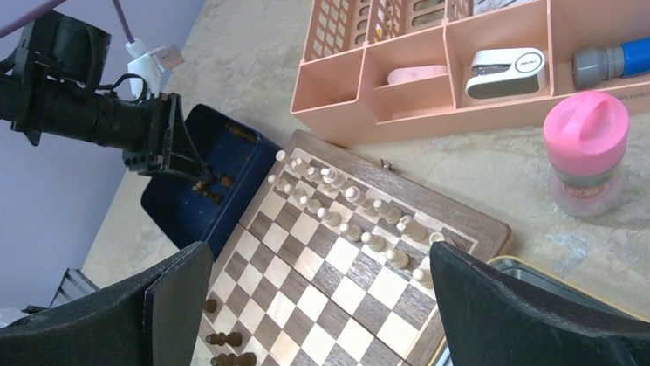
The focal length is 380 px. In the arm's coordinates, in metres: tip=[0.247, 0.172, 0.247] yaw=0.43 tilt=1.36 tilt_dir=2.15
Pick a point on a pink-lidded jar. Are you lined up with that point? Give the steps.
Pink-lidded jar: pixel (587, 120)
Spot straight below the gripper: (472, 318)
Gap right in the image ≈ 0.108 m
Gap up in the image ≈ 0.082 m
Image right, in the arm's axes = (cos(yaw), sin(yaw)) = (cos(0.43), sin(0.43)) = (0.909, 0.417)
Image up, in the arm's axes = (-sin(yaw), cos(yaw)) = (-0.417, 0.909)
Move = gap right × image right + gap up × image up = 0.108 × (0.909, 0.417) + 0.082 × (-0.417, 0.909) = (0.064, 0.120) m
New position = tip + move = (0.247, 0.172) + (0.064, 0.120) = (0.311, 0.292) m
Distance to move = √(0.064² + 0.120²) = 0.136 m
Lined up (within 0.02 m)? 0.136 ≥ 0.02, so no
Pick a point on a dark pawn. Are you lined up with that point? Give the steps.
Dark pawn: pixel (220, 339)
Spot straight below the gripper: (472, 318)
Gap right in the image ≈ -0.253 m
Gap up in the image ≈ -0.009 m
Image right, in the arm's axes = (cos(yaw), sin(yaw)) = (cos(0.43), sin(0.43)) = (0.909, 0.417)
Image up, in the arm's axes = (-sin(yaw), cos(yaw)) = (-0.417, 0.909)
Move = gap right × image right + gap up × image up = -0.253 × (0.909, 0.417) + (-0.009) × (-0.417, 0.909) = (-0.226, -0.114) m
New position = tip + move = (0.247, 0.172) + (-0.226, -0.114) = (0.021, 0.058) m
Distance to move = √((-0.226)² + (-0.114)²) = 0.253 m
Lined up (within 0.02 m)? 0.253 ≥ 0.02, so no
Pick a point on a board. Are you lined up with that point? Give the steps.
Board: pixel (333, 314)
Spot straight below the gripper: (472, 318)
Gap right in the image ≈ -0.125 m
Gap up in the image ≈ 0.011 m
Image right, in the arm's axes = (cos(yaw), sin(yaw)) = (cos(0.43), sin(0.43)) = (0.909, 0.417)
Image up, in the arm's axes = (-sin(yaw), cos(yaw)) = (-0.417, 0.909)
Move = gap right × image right + gap up × image up = -0.125 × (0.909, 0.417) + 0.011 × (-0.417, 0.909) = (-0.118, -0.042) m
New position = tip + move = (0.247, 0.172) + (-0.118, -0.042) = (0.129, 0.130) m
Distance to move = √((-0.118)² + (-0.042)²) = 0.125 m
Lined up (within 0.02 m)? 0.125 ≥ 0.02, so no
